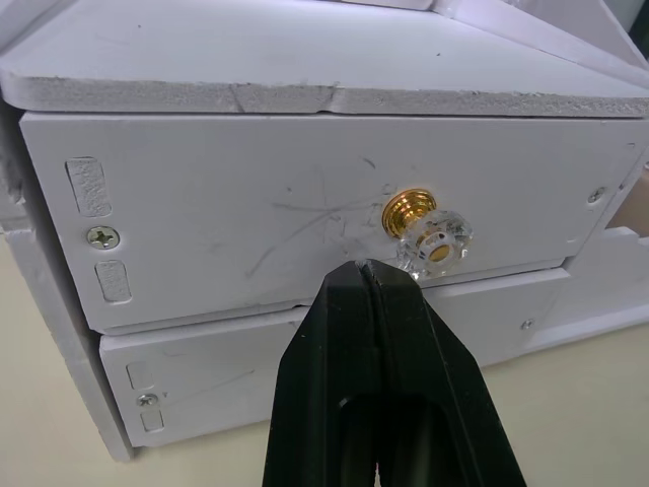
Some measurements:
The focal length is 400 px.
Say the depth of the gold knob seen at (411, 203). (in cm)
It's about 9.6 cm away.

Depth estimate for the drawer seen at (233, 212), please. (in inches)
It's roughly 3.4 in from the lens.

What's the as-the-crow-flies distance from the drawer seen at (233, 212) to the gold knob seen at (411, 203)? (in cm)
~4.2 cm

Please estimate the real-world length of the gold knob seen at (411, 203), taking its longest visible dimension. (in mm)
I'd guess 14 mm.

